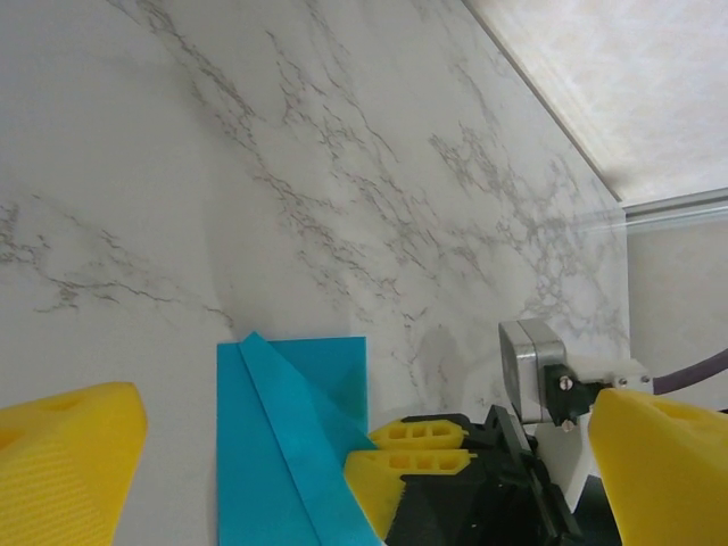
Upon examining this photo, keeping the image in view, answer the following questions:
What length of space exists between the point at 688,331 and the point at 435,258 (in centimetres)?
58.8

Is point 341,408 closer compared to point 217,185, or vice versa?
point 217,185

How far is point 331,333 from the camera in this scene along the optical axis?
263 millimetres

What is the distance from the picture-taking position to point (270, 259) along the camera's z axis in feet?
0.78

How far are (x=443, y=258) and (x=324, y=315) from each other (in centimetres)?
13.1

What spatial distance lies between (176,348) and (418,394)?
0.580ft

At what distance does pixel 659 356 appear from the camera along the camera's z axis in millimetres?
712

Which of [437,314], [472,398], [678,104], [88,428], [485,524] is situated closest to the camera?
[88,428]

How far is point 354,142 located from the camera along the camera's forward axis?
29.5 centimetres

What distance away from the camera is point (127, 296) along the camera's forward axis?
0.18 meters

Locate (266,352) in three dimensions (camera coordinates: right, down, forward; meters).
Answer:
(-0.049, 0.041, 0.226)

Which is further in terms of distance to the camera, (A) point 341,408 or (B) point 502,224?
(B) point 502,224

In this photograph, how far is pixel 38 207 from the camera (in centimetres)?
16.6

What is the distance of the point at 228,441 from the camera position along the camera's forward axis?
0.21m

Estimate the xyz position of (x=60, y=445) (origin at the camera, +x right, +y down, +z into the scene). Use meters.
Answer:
(-0.048, 0.028, 0.070)

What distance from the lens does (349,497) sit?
0.24 metres

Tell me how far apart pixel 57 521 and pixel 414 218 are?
0.29m

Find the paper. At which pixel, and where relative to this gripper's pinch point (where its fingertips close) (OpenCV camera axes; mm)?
[284, 444], offset (-41, 59, 133)
